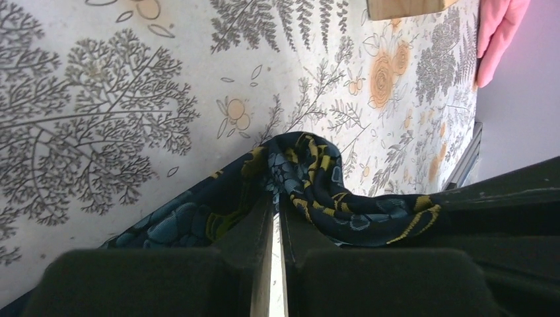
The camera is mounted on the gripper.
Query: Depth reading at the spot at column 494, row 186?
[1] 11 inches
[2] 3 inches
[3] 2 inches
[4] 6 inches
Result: 2
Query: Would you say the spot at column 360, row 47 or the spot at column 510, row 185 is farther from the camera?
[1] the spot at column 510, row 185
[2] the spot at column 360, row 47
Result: 2
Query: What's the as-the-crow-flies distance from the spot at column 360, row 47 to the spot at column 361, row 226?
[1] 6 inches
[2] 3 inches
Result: 1
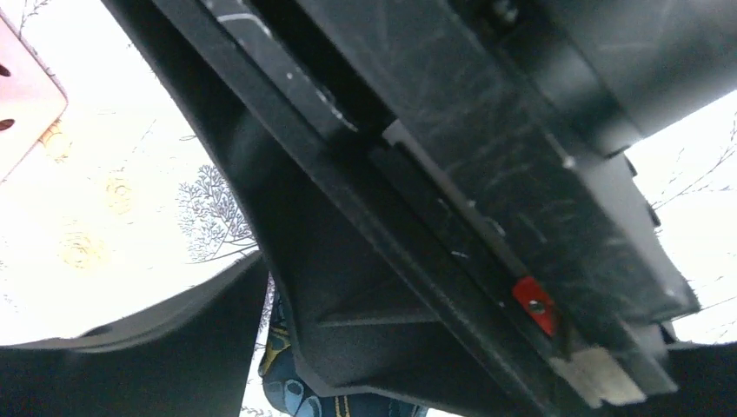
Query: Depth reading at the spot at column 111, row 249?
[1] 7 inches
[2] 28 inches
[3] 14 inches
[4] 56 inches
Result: 1
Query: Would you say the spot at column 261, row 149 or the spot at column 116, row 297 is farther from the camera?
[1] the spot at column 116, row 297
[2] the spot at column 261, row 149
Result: 1
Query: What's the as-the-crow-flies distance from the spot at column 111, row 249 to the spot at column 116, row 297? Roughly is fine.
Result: 1 inch
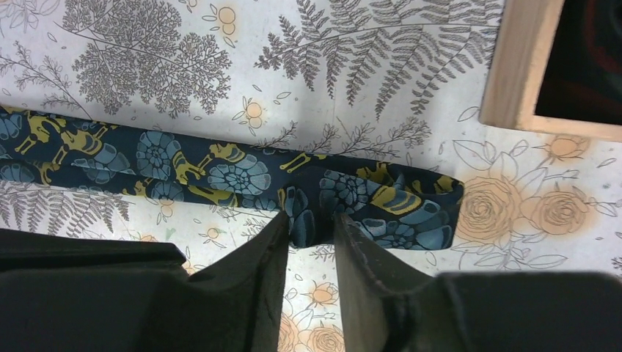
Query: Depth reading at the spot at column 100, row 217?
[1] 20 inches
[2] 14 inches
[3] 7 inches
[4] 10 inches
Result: 4
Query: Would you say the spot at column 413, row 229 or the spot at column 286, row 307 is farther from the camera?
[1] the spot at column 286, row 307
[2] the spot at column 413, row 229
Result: 1
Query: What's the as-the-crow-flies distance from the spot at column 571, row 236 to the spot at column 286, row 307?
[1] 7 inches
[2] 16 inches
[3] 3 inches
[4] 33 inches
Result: 1
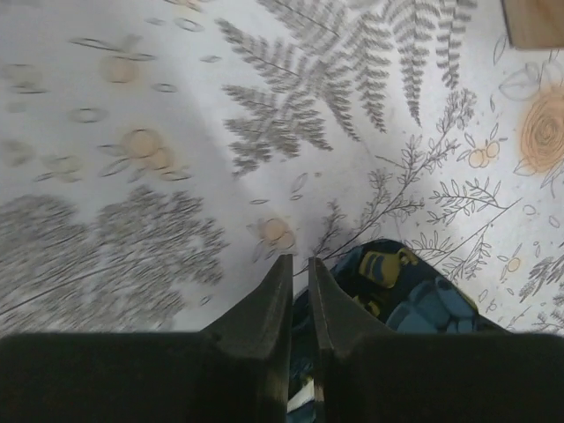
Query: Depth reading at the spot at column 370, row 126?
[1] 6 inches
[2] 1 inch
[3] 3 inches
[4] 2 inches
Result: 1
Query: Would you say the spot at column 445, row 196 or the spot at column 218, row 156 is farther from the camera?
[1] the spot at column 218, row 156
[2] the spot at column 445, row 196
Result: 2
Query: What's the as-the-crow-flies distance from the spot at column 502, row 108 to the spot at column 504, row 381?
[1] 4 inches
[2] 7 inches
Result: 2
